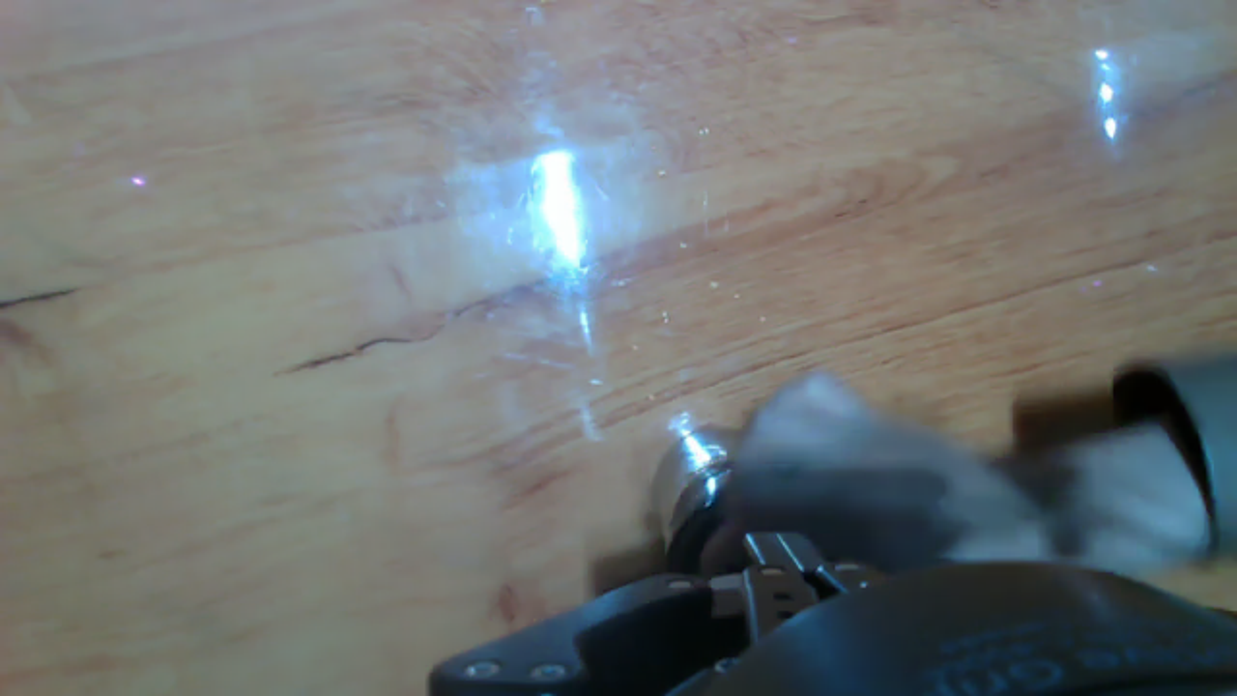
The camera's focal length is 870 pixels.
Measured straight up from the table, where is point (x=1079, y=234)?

approximately 0.0 in

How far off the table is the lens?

approximately 16.8 in

